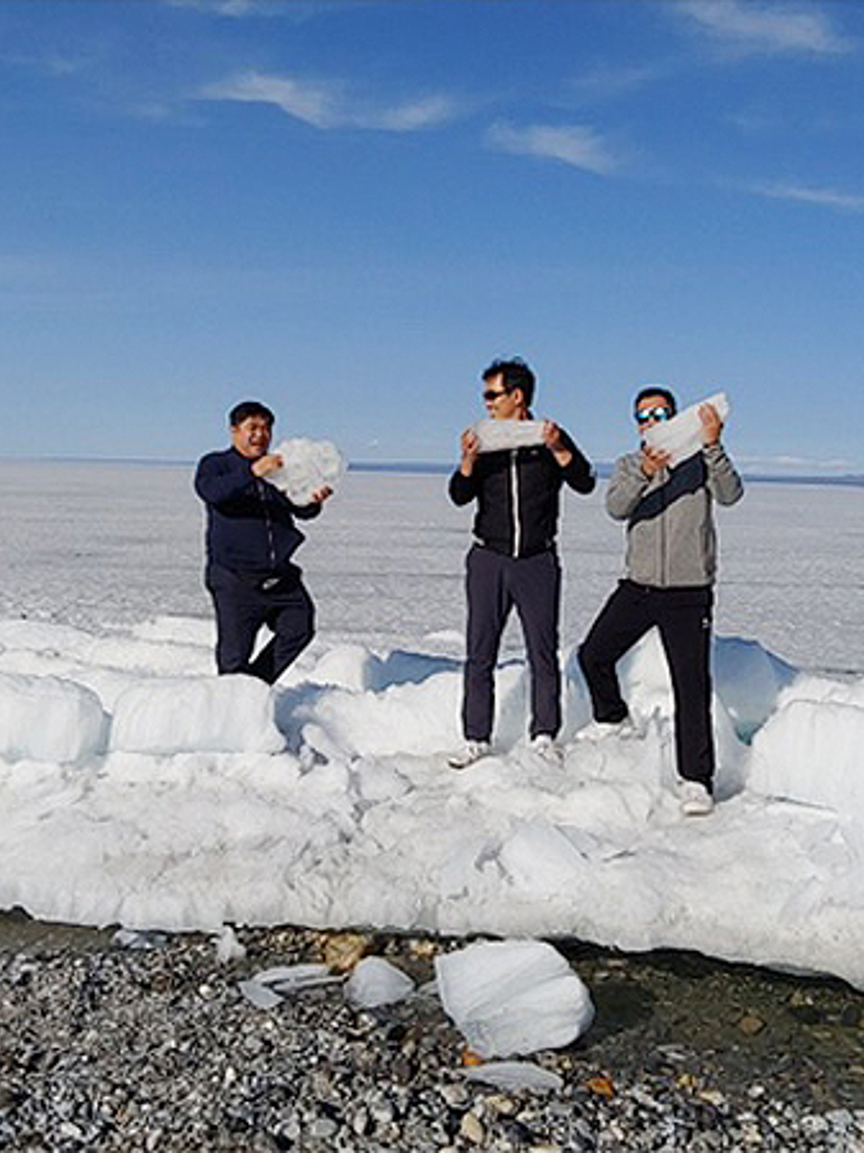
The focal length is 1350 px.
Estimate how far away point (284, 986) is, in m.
4.012
